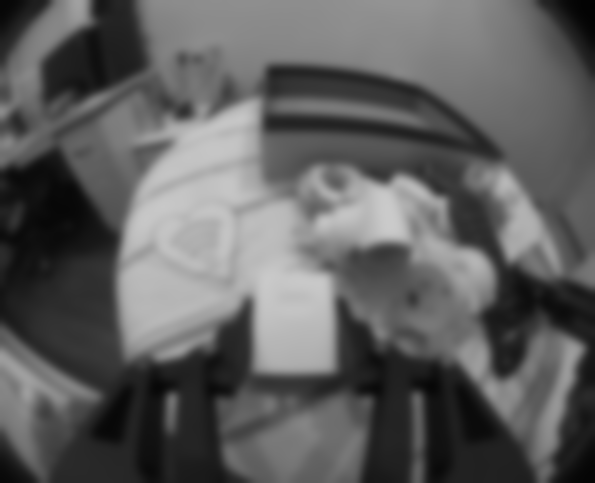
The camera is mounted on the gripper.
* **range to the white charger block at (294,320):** 10.1 centimeters
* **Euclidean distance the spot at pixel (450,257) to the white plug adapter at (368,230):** 4.2 centimeters
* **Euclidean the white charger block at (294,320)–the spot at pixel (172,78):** 130.2 centimeters
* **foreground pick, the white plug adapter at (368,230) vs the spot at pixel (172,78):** the white plug adapter at (368,230)
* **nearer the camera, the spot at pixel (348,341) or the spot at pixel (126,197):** the spot at pixel (348,341)
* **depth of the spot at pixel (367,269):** 12.5 centimeters
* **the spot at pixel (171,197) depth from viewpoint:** 16.6 centimeters
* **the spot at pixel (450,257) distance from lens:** 8.7 centimeters
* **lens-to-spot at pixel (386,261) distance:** 11.9 centimeters
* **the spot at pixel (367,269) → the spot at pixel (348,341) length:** 5.4 centimeters
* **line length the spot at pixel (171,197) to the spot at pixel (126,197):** 94.0 centimeters
